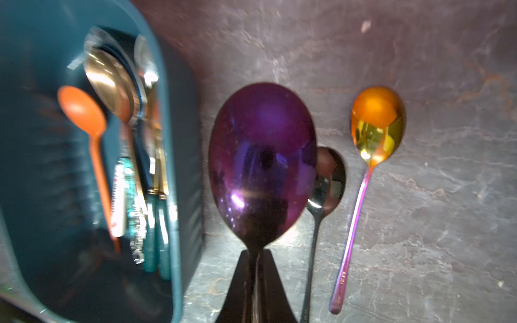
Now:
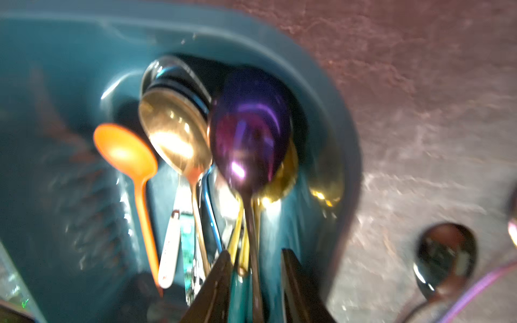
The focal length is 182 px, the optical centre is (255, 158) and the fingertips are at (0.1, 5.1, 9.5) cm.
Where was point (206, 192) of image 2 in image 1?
[138, 132]
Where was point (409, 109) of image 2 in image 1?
[263, 58]
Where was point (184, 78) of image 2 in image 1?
[110, 44]
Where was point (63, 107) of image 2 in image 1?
[39, 71]
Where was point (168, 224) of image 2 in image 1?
[115, 170]
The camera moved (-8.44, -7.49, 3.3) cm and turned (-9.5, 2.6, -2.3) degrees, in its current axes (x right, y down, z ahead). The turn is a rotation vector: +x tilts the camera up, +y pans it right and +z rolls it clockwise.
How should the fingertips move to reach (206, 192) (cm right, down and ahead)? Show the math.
Match in image 1: (138, 132)
Lens distortion: small
Corrected for the turn = (138, 132) rotated by (9.5, -2.6, 2.3) degrees = (123, 93)
Parallax in y = 93 − 192 = -99 px
Pixels from centre = 93 − 158 = -65 px
Depth = (focal length × move down − pixels from centre × move ahead) / parallax = (182 × (-7.49) − (-65) × 3.3) / (-99) = (-1363.18 − (-214.5)) / (-99) = -1148.68 / (-99) = 11.6 cm
Right of the camera ≈ -3.1 cm
Down from the camera ≈ 2.0 cm
Offset = (right, down, depth) − fingertips = (-3.1, 2.0, 11.6) − (0.1, 5.1, 9.5) = (-3.2, -3.1, 2.1) cm
If I closed now, would that point be between the fingertips? no
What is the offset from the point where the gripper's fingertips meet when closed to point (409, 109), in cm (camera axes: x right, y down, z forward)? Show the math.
Match in image 1: (263, 58)
Lens distortion: small
Corrected for the turn = (263, 58) rotated by (9.5, -2.6, 2.3) degrees = (260, 15)
Parallax in x = 260 − 409 = -149 px
Pixels from centre = 260 − 255 = 5 px
Depth = (focal length × move right − pixels from centre × move ahead) / parallax = (182 × (-8.44) − 5 × 3.3) / (-149) = (-1536.08 − 16.5) / (-149) = -1552.58 / (-149) = 10.4 cm
Right of the camera ≈ 8.9 cm
Down from the camera ≈ -2.6 cm
Offset = (right, down, depth) − fingertips = (8.9, -2.6, 10.4) − (0.1, 5.1, 9.5) = (8.8, -7.7, 0.9) cm
If I closed now, would that point be between the fingertips? no
